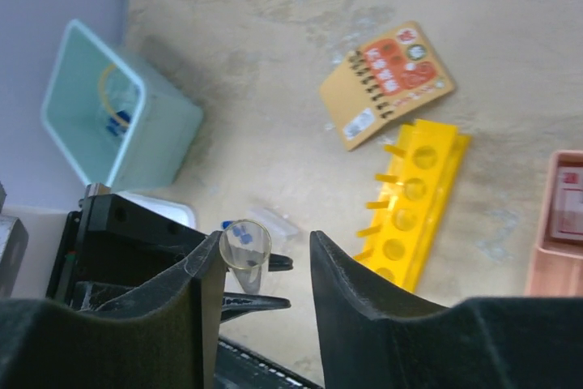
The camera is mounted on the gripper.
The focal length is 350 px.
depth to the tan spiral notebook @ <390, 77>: 42 centimetres
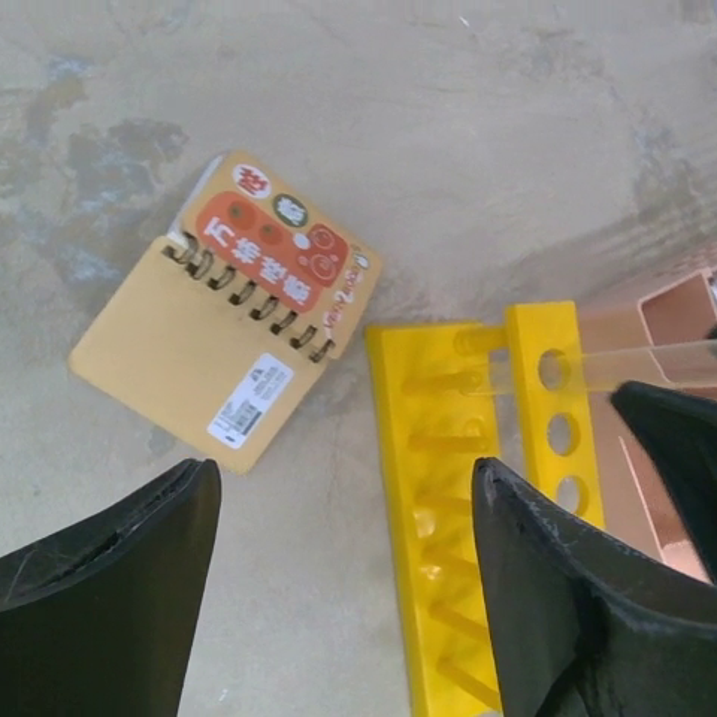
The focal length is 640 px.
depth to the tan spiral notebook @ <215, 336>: 32 centimetres
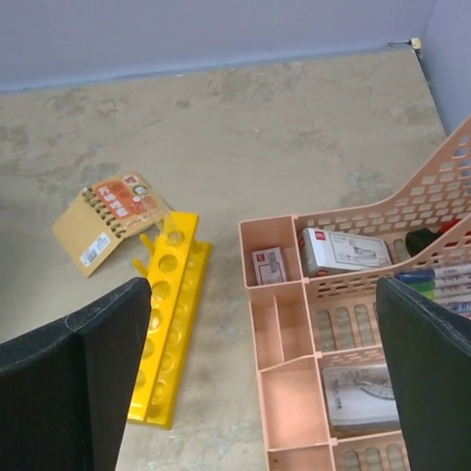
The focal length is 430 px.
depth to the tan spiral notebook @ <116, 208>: 58 centimetres
